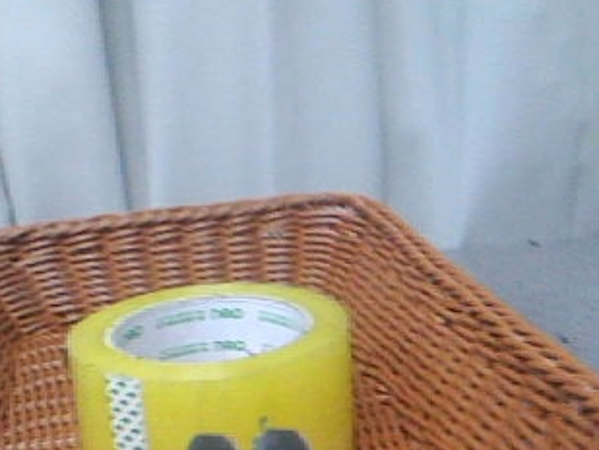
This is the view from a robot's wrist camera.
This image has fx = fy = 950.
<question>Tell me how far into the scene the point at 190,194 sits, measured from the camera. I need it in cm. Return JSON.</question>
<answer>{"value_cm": 67.1}</answer>
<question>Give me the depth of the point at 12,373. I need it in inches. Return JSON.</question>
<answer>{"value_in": 18.5}</answer>
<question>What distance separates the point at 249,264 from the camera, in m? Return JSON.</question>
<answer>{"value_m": 0.548}</answer>
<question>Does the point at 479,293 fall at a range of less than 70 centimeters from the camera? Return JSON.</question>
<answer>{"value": true}</answer>
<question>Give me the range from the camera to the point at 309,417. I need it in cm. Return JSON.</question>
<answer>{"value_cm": 34.0}</answer>
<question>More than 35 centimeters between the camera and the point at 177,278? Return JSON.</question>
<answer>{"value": true}</answer>
